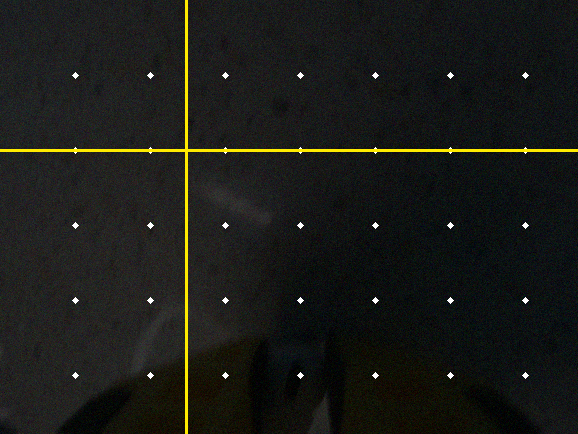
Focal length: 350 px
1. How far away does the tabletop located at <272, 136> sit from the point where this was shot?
7.7 cm.
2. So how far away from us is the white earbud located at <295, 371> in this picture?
8.3 cm.
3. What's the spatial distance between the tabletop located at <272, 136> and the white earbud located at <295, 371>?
5.4 cm.
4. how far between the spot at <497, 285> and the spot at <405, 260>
1.9 cm.
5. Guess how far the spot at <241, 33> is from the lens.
7.2 cm.
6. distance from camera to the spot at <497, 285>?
7.4 cm.
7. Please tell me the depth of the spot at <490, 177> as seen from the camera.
6.7 cm.
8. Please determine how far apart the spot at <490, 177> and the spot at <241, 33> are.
5.7 cm.
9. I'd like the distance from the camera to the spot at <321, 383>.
8.4 cm.
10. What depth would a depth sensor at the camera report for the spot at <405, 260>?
7.8 cm.
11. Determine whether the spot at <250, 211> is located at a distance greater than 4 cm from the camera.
Yep.
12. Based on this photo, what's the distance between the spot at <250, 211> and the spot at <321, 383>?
4.5 cm.
